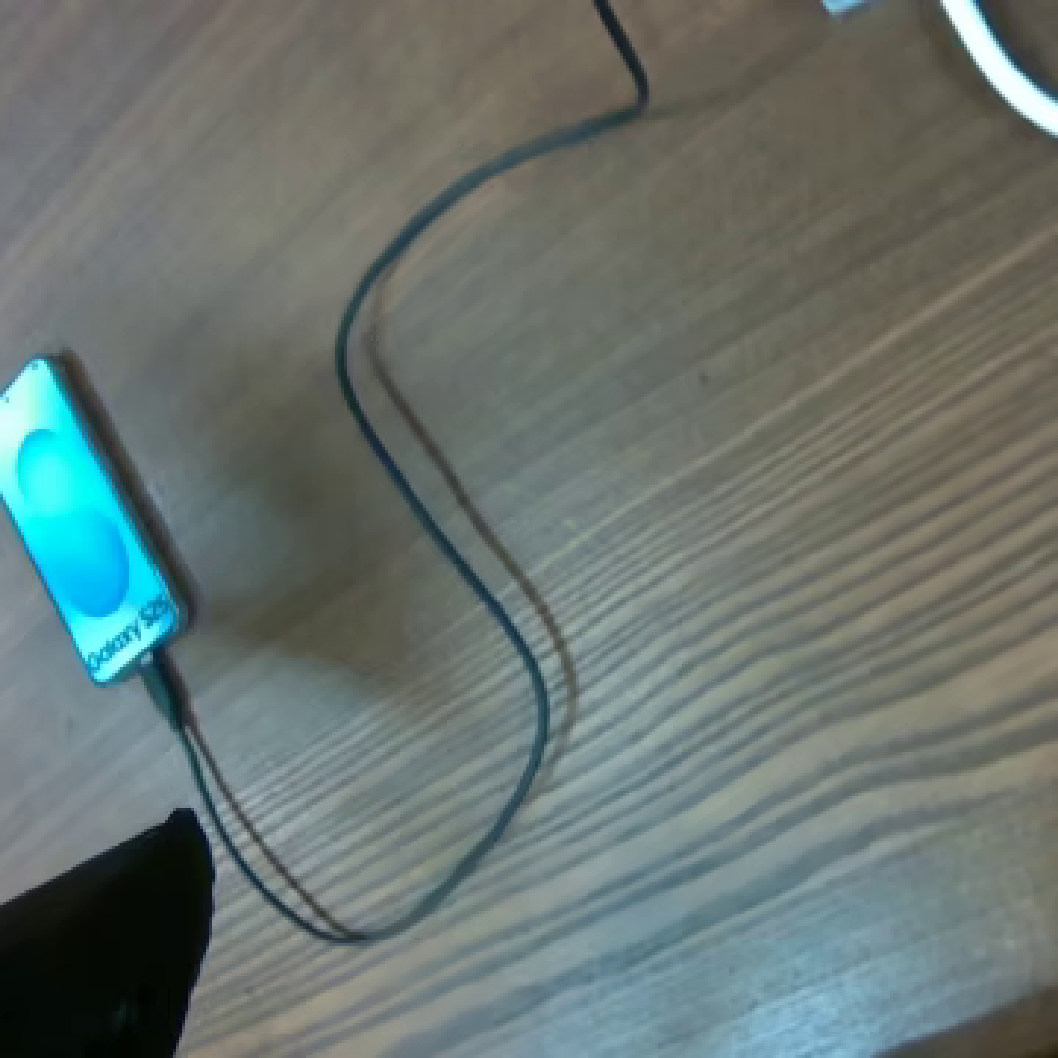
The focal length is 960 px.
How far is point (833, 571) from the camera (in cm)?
32.0
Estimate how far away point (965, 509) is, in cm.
30.4
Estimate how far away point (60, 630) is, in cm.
45.3
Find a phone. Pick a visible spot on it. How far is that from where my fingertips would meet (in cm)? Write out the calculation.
Where the fingertips would meet: at (670, 876), depth ≈ 9.5 cm
Phone: at (110, 586), depth ≈ 42.7 cm
Forward = object depth − fingertip depth = 42.7 − 9.5 = 33.2 cm
Right of the fingertips ≈ -25.4 cm
Down from the fingertips ≈ -0.8 cm
Straight-line distance = √(forward² + right² + down²) = √(33.2² + (-25.4)² + (-0.8)²) = 41.8 cm
